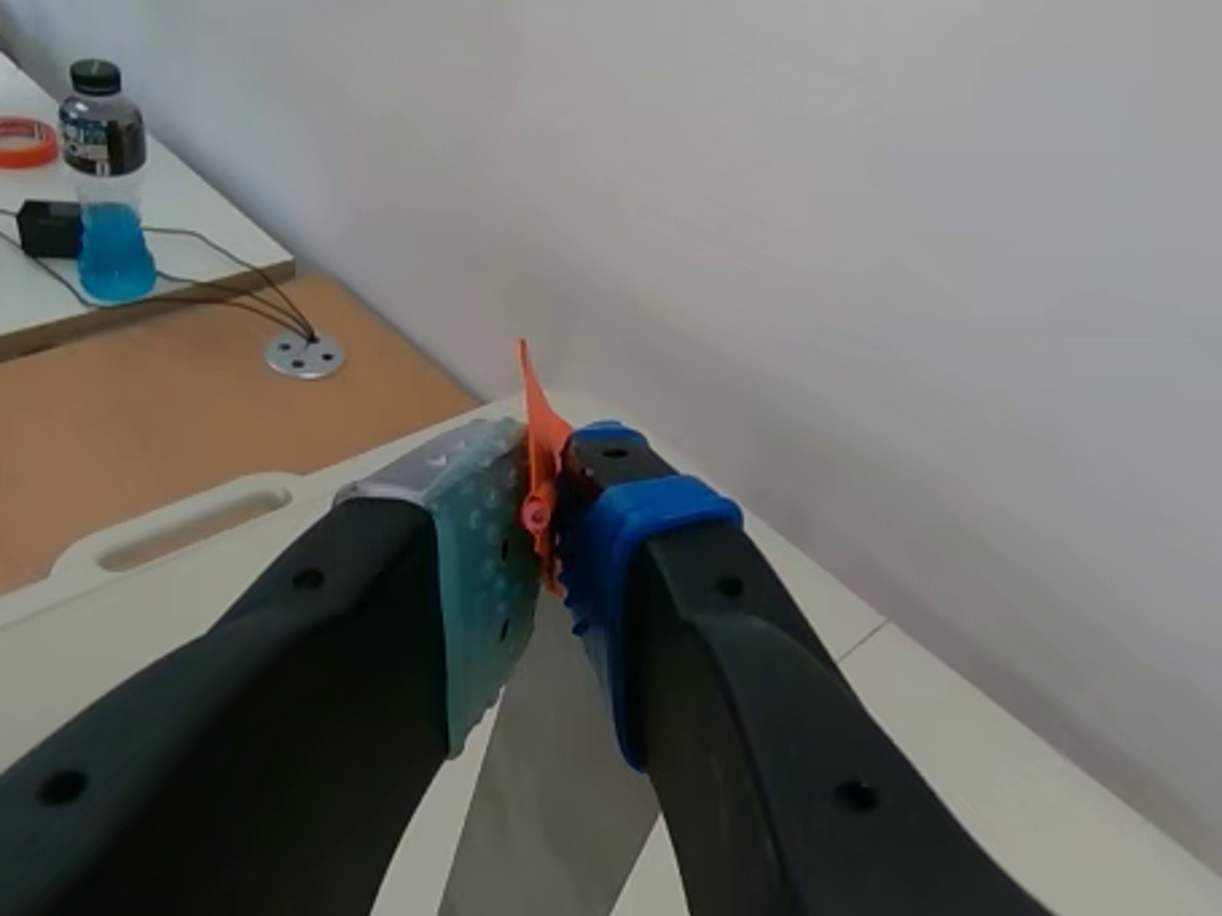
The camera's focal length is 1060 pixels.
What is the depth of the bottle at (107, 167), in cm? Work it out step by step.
Real span ≈ 22.2 cm
Opposite edges: (93, 59), (124, 299)
Apparent span = √((124 - 93)² + (299 - 59)²) = 242 px
Depth = focal length × real span / apparent span = 1060 × 22.2 / 242 = 97.2 cm
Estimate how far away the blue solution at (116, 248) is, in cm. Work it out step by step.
Real span ≈ 9.4 cm
Opposite edges: (116, 202), (116, 302)
Apparent span = 302 - 202 = 100 px
Depth = focal length × real span / apparent span = 1060 × 9.4 / 100 = 99.6 cm
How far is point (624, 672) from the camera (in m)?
0.106
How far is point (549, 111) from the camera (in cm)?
82.9
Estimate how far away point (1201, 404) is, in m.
0.577
